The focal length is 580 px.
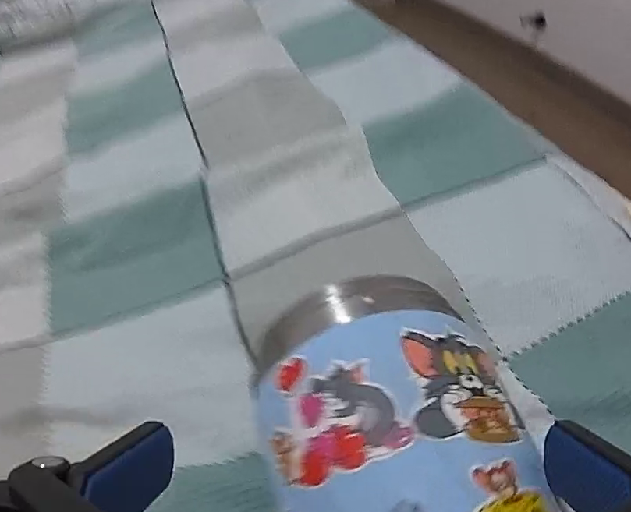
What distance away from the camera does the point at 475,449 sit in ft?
0.442

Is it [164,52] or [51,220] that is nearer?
[51,220]

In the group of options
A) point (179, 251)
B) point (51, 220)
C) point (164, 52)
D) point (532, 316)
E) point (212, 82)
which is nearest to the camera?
point (532, 316)

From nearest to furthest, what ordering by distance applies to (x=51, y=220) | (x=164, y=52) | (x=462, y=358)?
1. (x=462, y=358)
2. (x=51, y=220)
3. (x=164, y=52)

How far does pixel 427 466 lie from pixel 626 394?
0.125 metres

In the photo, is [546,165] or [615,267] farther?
[546,165]

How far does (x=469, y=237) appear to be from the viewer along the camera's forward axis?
0.285m

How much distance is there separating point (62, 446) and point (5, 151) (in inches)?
11.62

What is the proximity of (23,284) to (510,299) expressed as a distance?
10.14 inches

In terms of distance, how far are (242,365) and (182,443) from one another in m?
0.045

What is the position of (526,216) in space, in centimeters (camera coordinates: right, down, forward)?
(10.9, -2.1, 29.1)

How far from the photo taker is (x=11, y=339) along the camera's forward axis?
0.273 meters

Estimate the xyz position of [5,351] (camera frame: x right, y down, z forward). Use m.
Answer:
(-0.160, 0.047, 0.267)

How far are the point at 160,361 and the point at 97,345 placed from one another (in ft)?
0.119

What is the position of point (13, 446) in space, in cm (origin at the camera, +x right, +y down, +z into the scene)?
(-13.6, 8.3, 22.6)

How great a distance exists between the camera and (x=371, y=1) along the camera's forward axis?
6.788 feet

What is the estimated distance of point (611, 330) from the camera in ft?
0.762

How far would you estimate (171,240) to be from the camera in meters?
0.313

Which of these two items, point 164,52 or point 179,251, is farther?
point 164,52

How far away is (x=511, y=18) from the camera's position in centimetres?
159.5

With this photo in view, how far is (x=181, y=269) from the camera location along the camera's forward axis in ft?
0.975

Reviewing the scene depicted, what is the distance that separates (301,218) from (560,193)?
0.143 metres

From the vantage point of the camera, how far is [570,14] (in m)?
1.363
